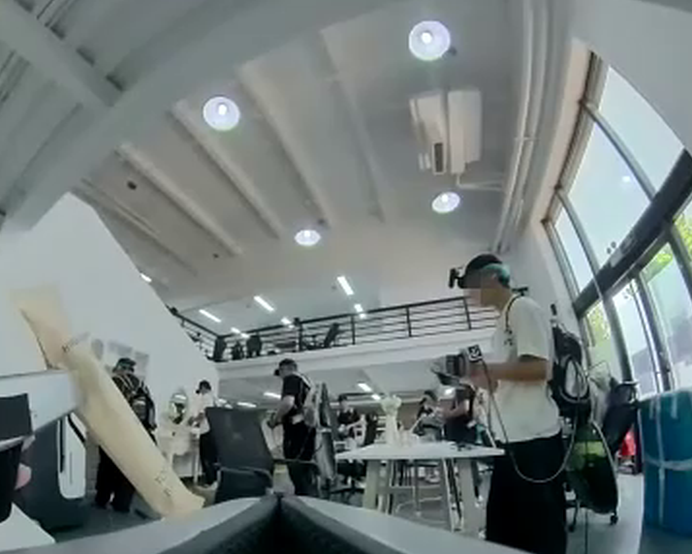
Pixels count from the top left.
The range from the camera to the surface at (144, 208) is 5.6 metres.
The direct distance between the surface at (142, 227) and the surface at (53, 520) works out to 6.3 metres.
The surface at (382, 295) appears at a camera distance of 6.4 metres.
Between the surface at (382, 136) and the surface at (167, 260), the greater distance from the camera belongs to the surface at (167, 260).
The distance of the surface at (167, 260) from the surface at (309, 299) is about 3.9 metres.
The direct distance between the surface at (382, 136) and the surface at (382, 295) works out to 3.1 metres.
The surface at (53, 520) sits 0.8 metres from the camera.
